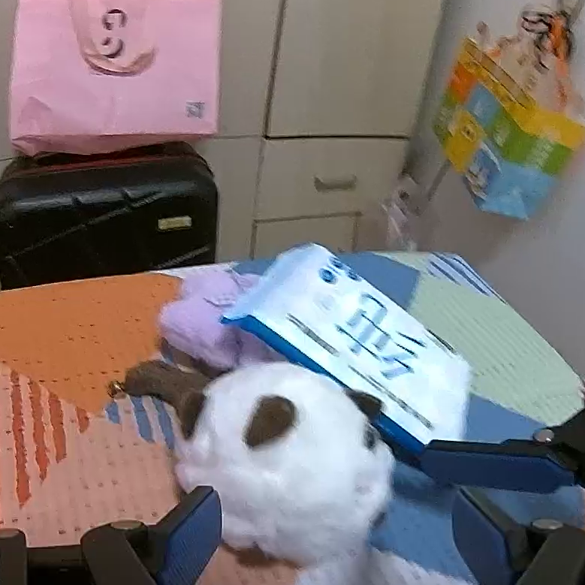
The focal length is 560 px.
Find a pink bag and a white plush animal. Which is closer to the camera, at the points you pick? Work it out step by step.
Pink bag: pixel (113, 64), depth: about 68.3 cm
White plush animal: pixel (288, 447), depth: about 17.8 cm
Compare the depths: 17.8 < 68.3
Answer: white plush animal
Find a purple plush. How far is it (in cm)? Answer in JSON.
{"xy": [193, 328], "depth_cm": 26.6}
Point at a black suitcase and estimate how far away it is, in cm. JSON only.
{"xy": [67, 216], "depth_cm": 70.8}
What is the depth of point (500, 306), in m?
0.40
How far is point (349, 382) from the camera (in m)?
0.24
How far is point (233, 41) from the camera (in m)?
0.85
